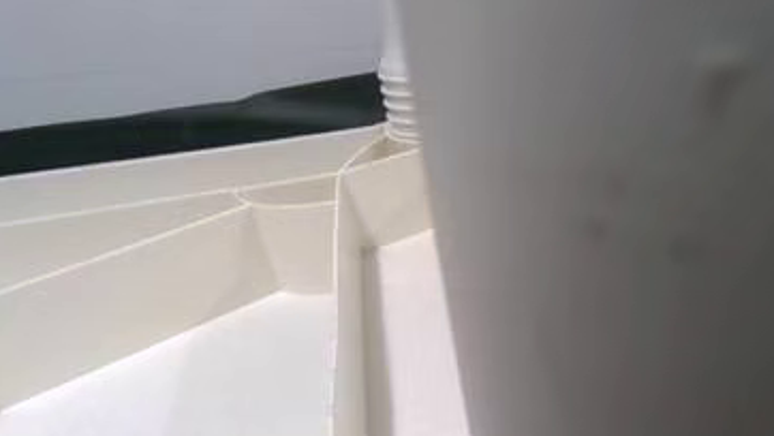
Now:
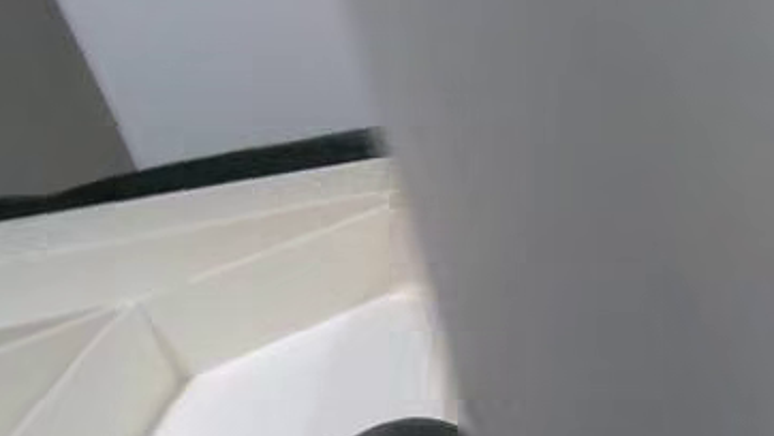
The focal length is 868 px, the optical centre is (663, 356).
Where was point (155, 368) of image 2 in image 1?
out of view
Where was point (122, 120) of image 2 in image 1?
out of view
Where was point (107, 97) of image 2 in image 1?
out of view
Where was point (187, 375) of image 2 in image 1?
out of view
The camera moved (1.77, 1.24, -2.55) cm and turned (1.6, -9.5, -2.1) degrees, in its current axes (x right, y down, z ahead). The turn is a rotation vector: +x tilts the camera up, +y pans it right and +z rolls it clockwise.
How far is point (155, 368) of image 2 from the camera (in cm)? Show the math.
In image 1: out of view, so can't triangulate
Estimated depth ≈ 34.6 cm
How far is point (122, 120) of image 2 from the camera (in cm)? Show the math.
In image 1: out of view, so can't triangulate
Estimated depth ≈ 59.2 cm
